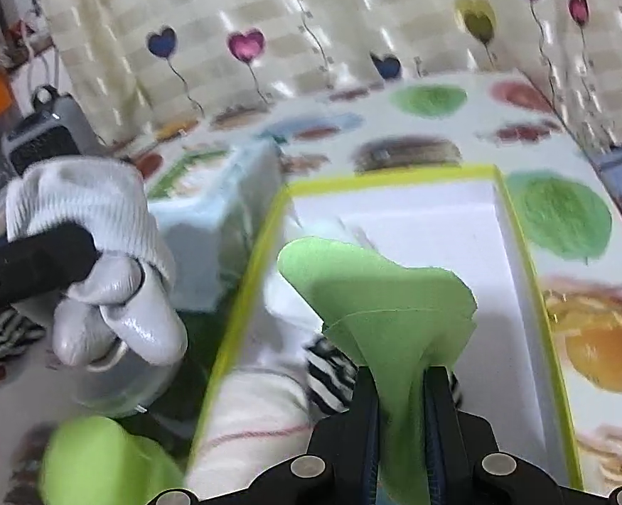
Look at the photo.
The extra depth of point [208, 194] over point [360, 447] is 7.4 inches.
The extra depth of point [601, 123] over point [146, 442] is 14.4 inches.
The extra depth of point [495, 276] over point [102, 229] is 4.4 inches.
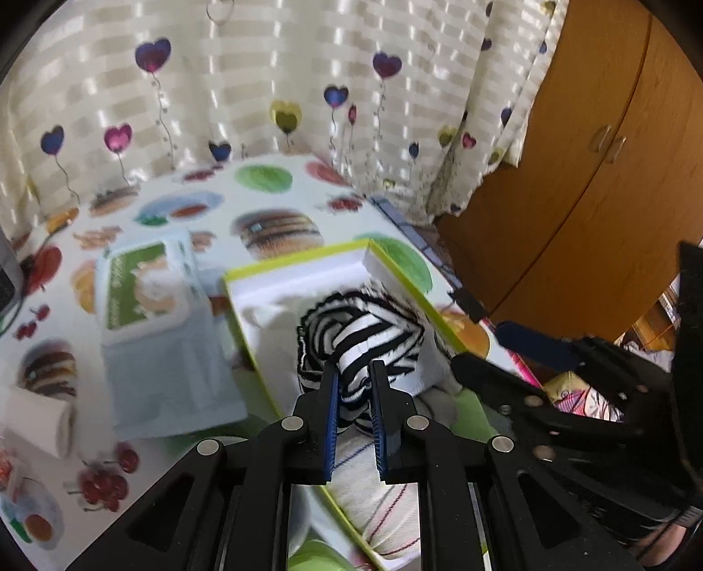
The extra depth of point [538, 229] over point [548, 342] is 23.5 inches.
The extra depth of point [343, 187] over point [342, 331] is 11.3 inches.
The extra depth of point [560, 356] over point [329, 391] is 1.2 inches.
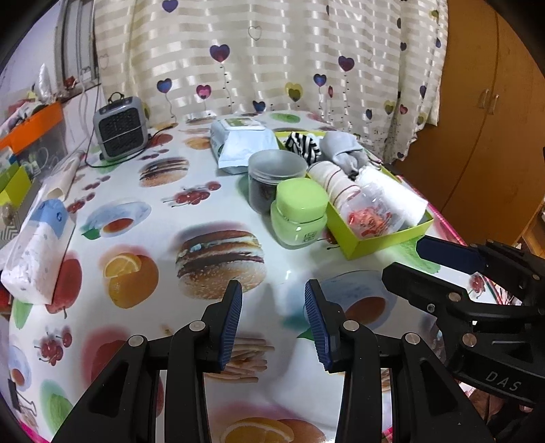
The extra depth of point [356, 201] over point [183, 303] is 2.5 inches.
The extra depth of point [211, 225] over point [340, 353] is 7.0 inches.
